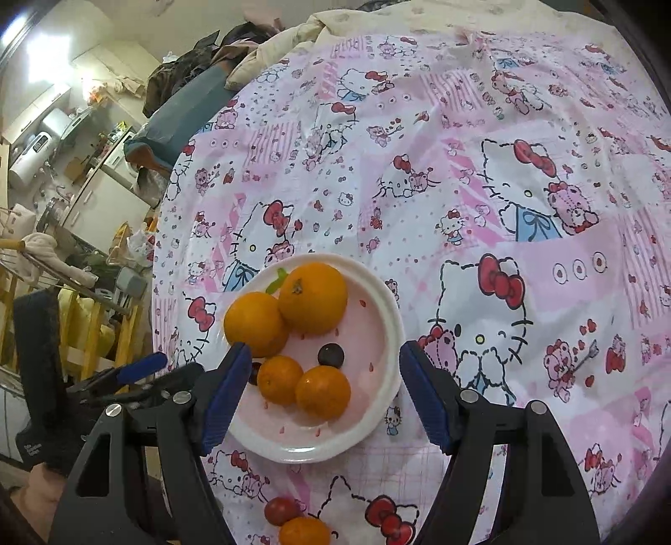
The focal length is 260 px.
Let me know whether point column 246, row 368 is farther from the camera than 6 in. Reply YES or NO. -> NO.
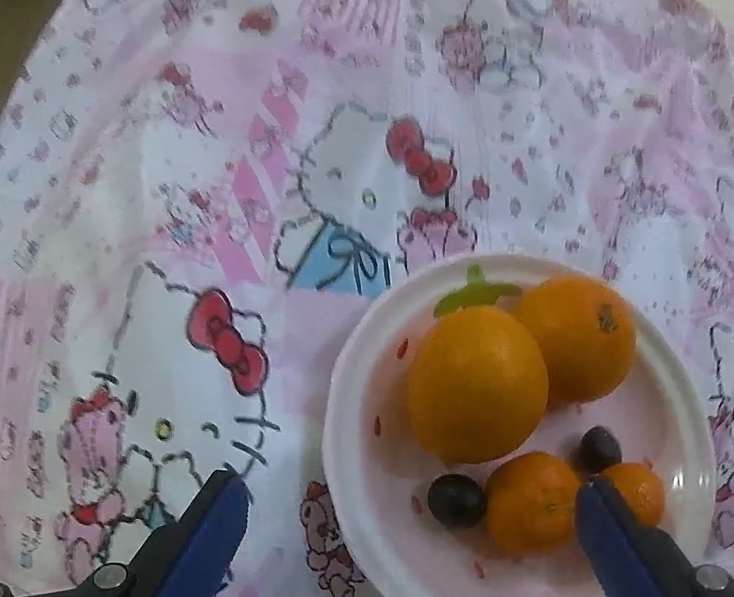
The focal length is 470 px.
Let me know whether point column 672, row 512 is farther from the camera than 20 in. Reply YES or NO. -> NO.
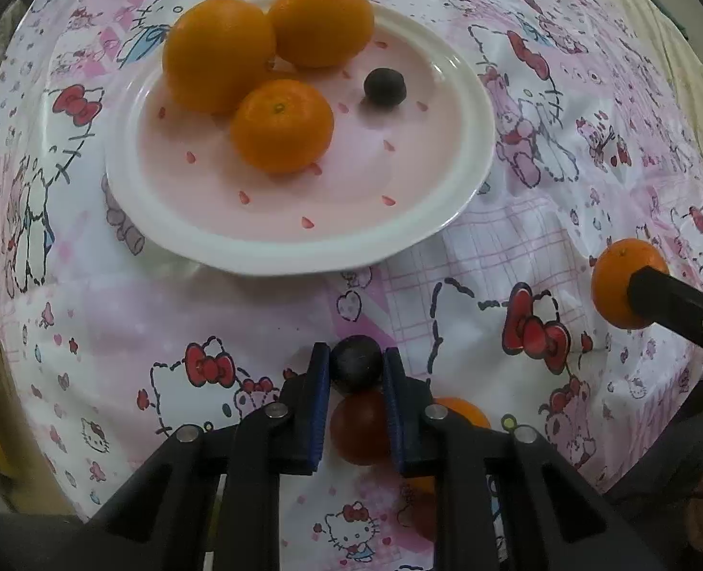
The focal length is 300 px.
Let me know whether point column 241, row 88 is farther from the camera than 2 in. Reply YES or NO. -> YES.
